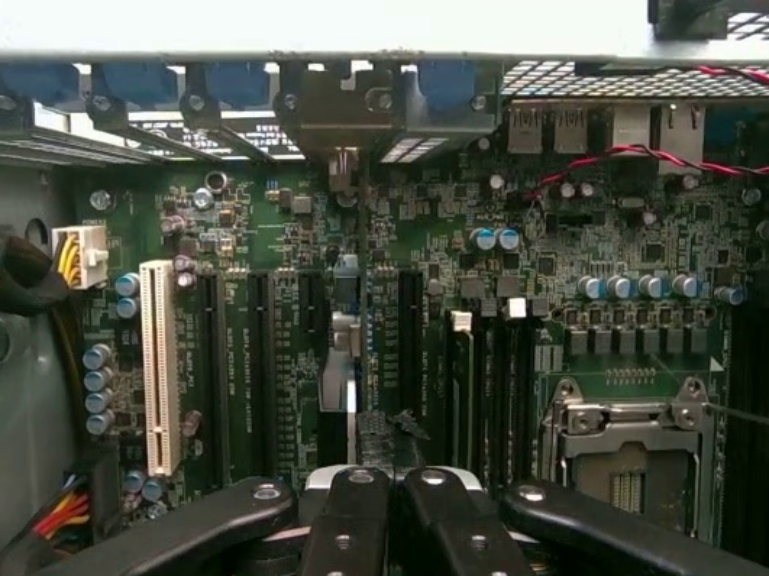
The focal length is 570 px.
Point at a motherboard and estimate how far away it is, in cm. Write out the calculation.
Location: (529, 323)
Edges: (85, 308), (730, 327)
Size in pixels = √((730 - 85)² + (327 - 308)²) = 645 px
True size ≈ 27.3 cm
Distance from the camera = focal length · true size / size in pixels = 570 · 27.3 / 645 = 24.1 cm
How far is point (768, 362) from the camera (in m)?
0.244
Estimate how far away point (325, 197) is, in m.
0.234
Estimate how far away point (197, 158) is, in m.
0.217
